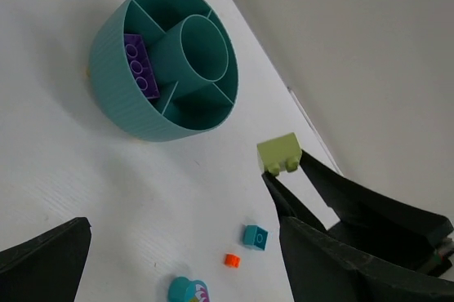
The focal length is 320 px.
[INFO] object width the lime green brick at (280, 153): 3 centimeters
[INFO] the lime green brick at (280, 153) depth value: 26 centimeters
